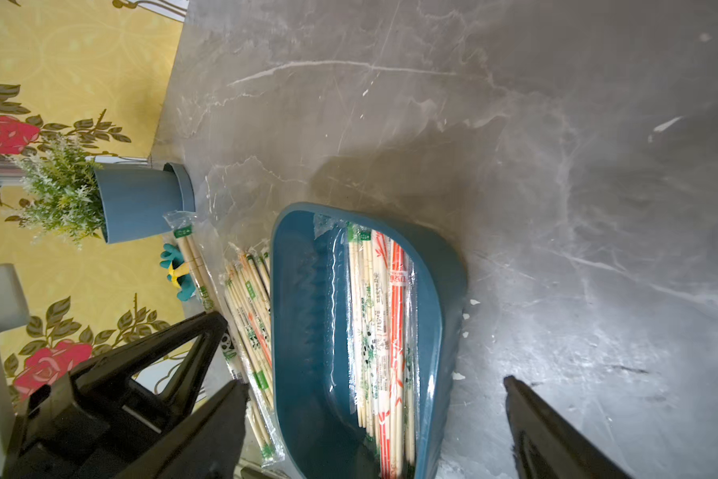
Would the gripper have to move left or right to meet the teal storage box at pixel (310, 331)?
Answer:
left
How far forward is the teal storage box at pixel (310, 331), measured from the fingertips along where the gripper points in centimetres?
Answer:
15.4
